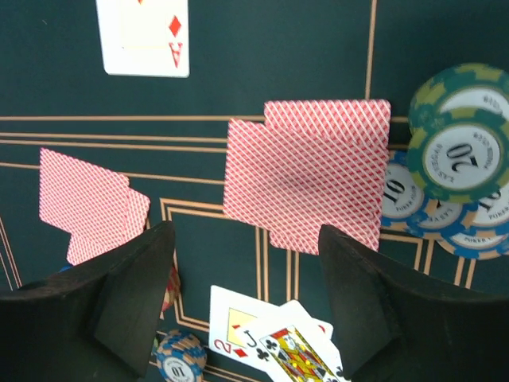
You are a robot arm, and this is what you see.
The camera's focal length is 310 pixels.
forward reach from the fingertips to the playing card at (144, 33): 11 cm.
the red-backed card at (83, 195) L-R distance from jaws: Left 13 cm.
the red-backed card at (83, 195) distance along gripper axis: 7 cm.
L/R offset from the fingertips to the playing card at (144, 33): Left 6 cm.
